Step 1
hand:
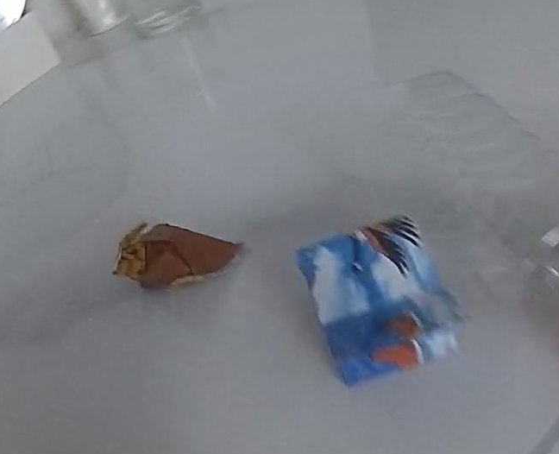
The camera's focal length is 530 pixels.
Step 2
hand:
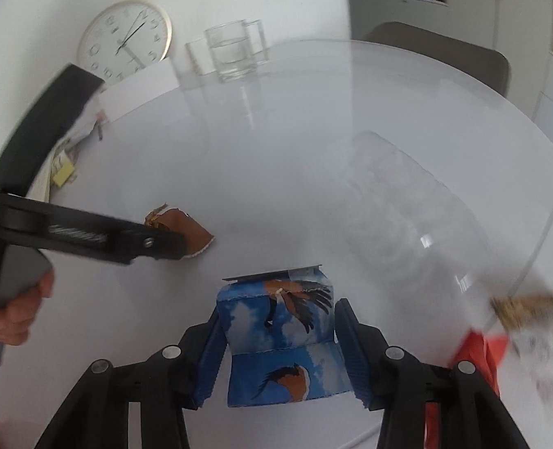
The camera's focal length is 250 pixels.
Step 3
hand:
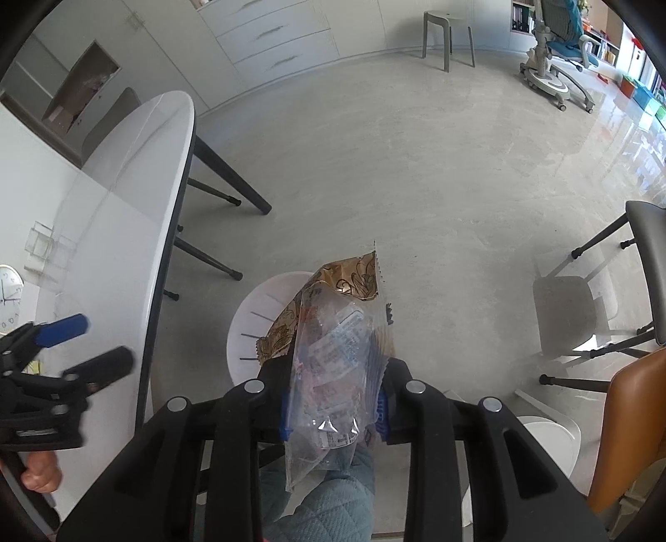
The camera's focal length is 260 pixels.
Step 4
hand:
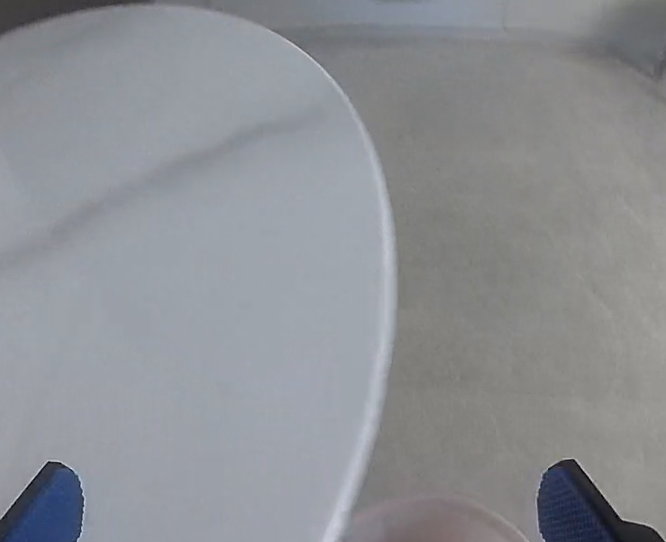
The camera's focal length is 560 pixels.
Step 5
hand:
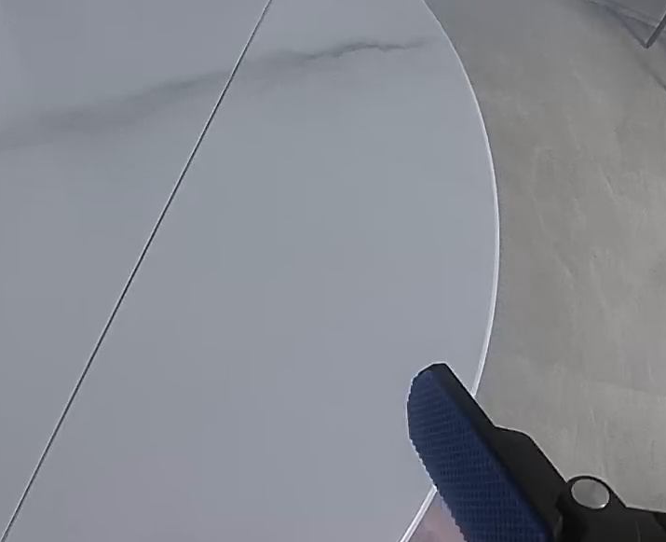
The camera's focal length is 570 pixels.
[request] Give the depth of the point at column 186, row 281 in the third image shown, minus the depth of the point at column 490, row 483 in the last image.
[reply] 107.7 cm
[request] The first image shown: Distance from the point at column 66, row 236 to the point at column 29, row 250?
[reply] roughly 3.3 cm
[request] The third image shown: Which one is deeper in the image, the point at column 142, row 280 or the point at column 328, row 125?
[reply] the point at column 328, row 125
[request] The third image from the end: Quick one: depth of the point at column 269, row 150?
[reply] roughly 130.9 cm
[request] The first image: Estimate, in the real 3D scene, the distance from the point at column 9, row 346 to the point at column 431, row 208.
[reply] roughly 25.5 cm
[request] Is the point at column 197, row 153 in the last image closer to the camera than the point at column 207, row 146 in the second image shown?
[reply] no
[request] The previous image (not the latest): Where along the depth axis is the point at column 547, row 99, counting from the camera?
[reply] roughly 175.9 cm
